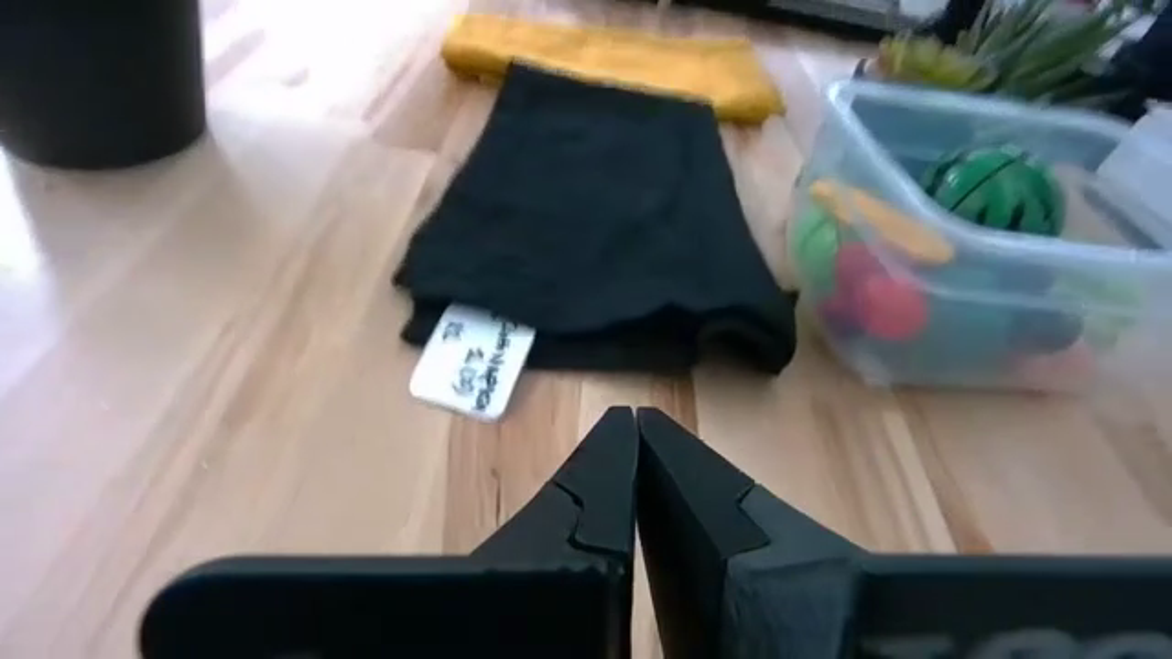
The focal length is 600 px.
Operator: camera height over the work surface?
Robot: The camera is at 17.0 centimetres.
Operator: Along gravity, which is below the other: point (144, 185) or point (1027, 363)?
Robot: Point (144, 185) is lower.
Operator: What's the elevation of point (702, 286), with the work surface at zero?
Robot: It's 1.8 centimetres up.
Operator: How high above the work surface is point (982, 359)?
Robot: It's 2.6 centimetres up.
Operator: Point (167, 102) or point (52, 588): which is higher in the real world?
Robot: It's point (167, 102).
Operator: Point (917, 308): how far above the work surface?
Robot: It's 4.8 centimetres up.
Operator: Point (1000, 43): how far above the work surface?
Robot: Its height is 9.1 centimetres.
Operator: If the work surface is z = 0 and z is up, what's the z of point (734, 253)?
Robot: It's 2.0 centimetres up.
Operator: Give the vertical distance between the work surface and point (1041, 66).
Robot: It's 8.8 centimetres up.
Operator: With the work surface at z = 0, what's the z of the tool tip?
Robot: The drop is 8.2 centimetres.
